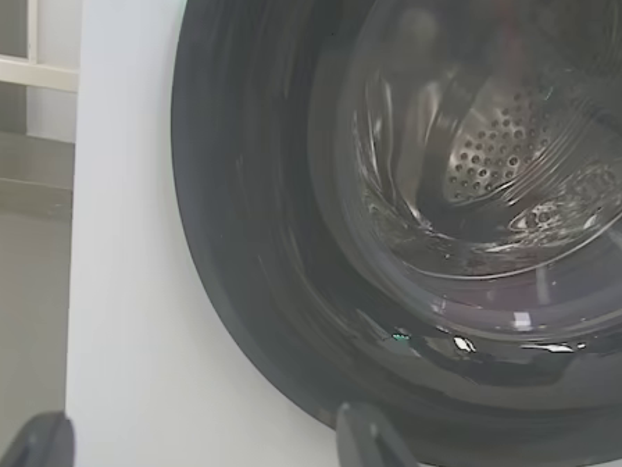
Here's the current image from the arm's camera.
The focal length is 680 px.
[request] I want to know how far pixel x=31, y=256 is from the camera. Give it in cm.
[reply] 112.1 cm
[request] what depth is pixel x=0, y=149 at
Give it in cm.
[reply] 127.5 cm
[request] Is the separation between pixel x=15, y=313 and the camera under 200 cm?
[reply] yes
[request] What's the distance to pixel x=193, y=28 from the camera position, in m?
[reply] 0.379 m
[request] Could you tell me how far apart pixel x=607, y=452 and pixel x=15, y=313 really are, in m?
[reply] 0.787 m
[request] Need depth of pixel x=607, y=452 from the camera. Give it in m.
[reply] 0.524 m
